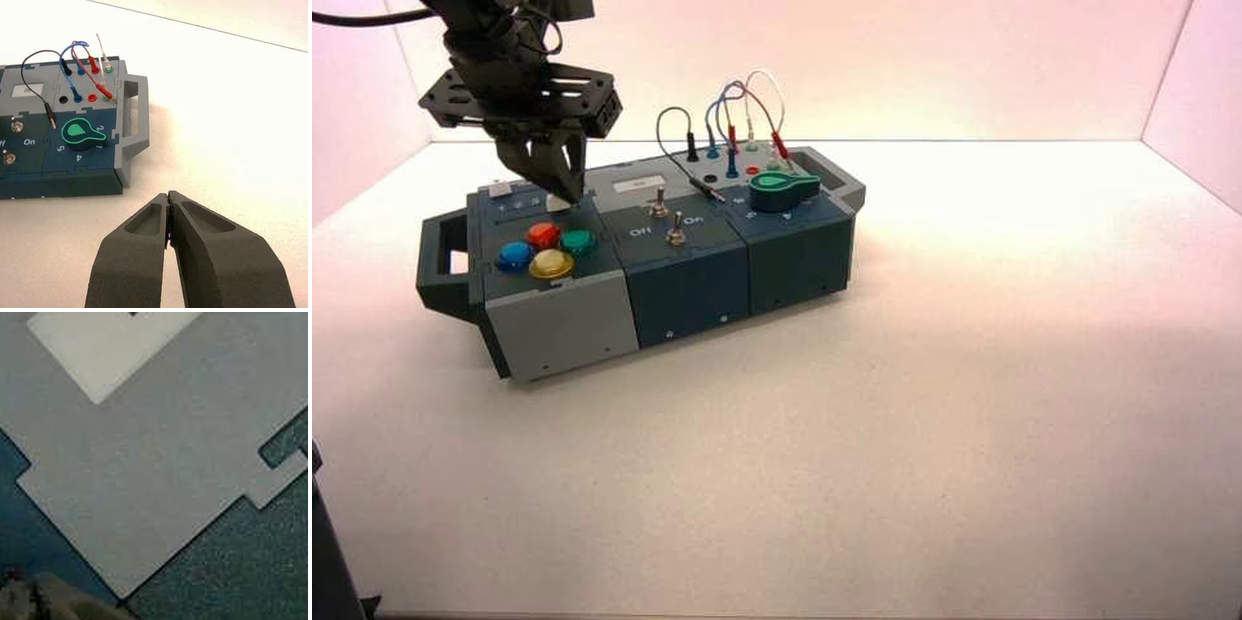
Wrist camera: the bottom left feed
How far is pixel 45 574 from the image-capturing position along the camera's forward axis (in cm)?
14.1

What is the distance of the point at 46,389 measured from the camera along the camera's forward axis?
15.3 centimetres

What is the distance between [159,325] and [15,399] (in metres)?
0.036

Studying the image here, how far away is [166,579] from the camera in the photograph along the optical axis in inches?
6.35

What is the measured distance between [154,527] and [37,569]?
28 mm

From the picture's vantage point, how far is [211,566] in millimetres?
164

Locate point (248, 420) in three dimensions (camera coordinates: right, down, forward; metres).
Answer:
(0.020, -0.010, 0.165)

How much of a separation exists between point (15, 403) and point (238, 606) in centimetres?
6.9

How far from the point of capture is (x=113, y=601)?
0.520 ft

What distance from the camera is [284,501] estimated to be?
0.551 ft

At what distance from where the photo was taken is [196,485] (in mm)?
163

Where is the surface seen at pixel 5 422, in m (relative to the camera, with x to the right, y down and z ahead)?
(-0.033, -0.010, 0.151)

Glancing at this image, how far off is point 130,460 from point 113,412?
0.011 metres

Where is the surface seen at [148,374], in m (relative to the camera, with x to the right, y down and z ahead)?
(-0.002, -0.020, 0.159)

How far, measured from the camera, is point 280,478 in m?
0.168

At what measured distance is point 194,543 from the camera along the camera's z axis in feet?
0.534
